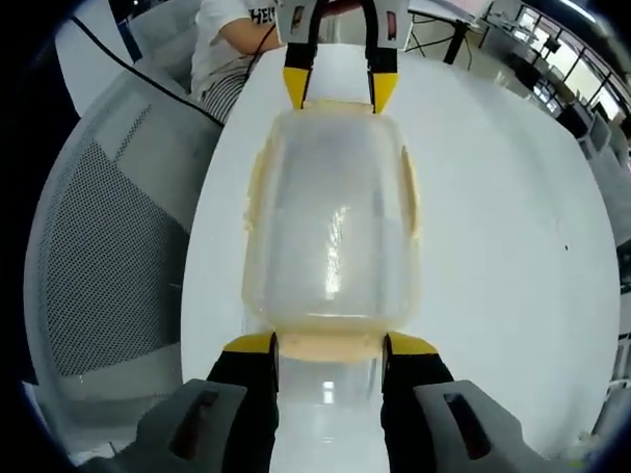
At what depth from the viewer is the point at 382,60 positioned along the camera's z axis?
123mm

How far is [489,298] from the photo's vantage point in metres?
0.190

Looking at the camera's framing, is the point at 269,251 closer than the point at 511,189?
Yes

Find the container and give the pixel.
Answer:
[334, 229]

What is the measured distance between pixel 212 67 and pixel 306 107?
1.976ft

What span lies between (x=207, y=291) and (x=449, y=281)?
0.256 m

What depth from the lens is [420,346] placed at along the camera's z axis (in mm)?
83

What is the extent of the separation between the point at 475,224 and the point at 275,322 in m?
0.251

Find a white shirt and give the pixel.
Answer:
(220, 9)

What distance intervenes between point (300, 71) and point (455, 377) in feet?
1.080

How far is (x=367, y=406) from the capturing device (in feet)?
0.536

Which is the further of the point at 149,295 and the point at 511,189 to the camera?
the point at 511,189

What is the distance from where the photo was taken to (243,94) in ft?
1.004

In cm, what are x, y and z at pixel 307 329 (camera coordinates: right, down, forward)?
(-0.5, 5.2, 11.6)

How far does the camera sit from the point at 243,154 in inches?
10.14

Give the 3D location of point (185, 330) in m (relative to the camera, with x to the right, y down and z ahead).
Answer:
(-0.141, 0.100, 0.192)

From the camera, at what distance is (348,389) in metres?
0.171

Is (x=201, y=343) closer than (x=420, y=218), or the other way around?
(x=201, y=343)

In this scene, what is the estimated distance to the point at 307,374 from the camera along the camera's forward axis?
17.8 cm
